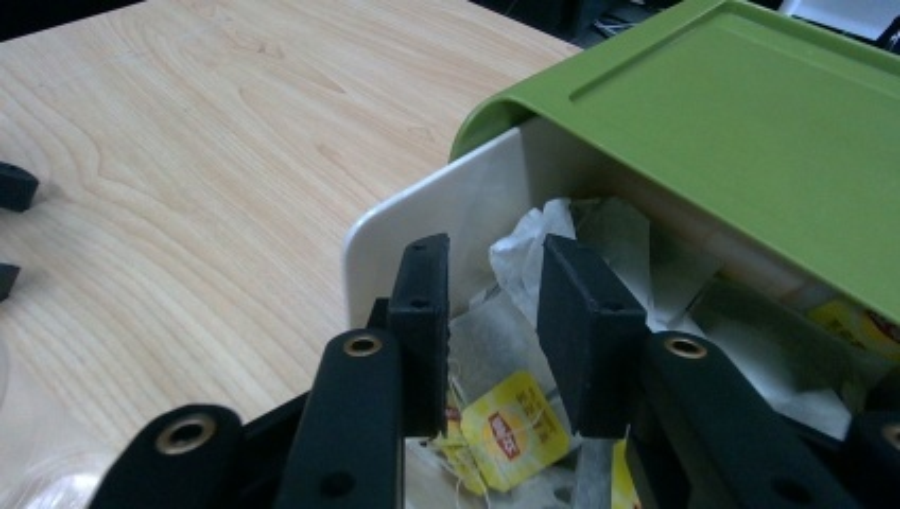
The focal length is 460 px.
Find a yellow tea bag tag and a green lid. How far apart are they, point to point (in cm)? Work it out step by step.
Yellow tea bag tag: pixel (516, 437), depth ≈ 14.4 cm
Green lid: pixel (733, 100), depth ≈ 13.3 cm
Difference in the image plane ≈ 11.9 cm
Depth difference = 14.4 - 13.3 = 1.1 cm
Total distance = sqrt(difference in the image plane^2 + depth difference^2) = sqrt(11.9^2 + 1.1^2) = 12.0 cm
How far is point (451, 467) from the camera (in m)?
0.148
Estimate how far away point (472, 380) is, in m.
0.160
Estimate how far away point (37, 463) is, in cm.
17.4
